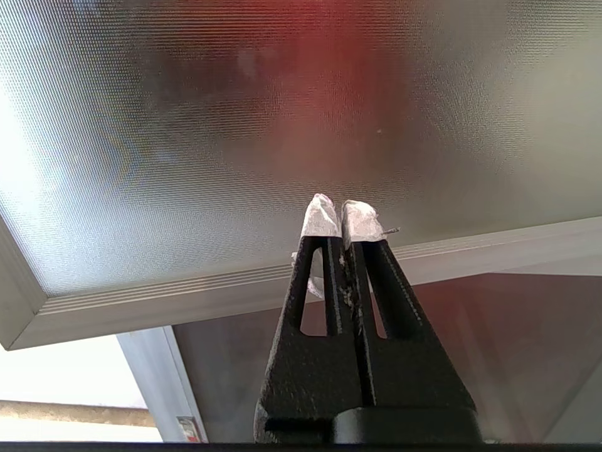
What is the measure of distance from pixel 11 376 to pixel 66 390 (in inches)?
5.09

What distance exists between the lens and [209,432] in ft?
1.910

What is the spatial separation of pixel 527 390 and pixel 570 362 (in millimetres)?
66

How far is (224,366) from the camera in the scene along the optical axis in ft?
1.589

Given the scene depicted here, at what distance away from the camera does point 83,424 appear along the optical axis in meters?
1.005

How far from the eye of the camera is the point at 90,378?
0.938 meters

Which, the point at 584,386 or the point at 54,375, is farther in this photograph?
the point at 54,375

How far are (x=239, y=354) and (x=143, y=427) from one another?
2.353 ft

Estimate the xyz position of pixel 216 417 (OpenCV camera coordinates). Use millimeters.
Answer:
(-120, 267, 557)

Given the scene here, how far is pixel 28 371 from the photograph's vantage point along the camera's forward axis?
3.066ft

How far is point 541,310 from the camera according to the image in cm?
39.8

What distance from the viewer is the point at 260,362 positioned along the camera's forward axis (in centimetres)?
47.5

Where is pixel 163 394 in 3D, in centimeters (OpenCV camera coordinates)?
(-18.3, 22.3, 52.7)

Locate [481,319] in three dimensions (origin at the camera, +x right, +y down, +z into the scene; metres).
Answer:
(0.187, 0.098, 0.415)

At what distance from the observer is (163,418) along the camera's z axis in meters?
0.567

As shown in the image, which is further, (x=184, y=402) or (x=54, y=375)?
(x=54, y=375)

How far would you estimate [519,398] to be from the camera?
491 millimetres

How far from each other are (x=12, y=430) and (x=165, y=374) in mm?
883

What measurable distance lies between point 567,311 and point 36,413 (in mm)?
1199

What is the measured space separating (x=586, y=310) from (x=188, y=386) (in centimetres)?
46.2
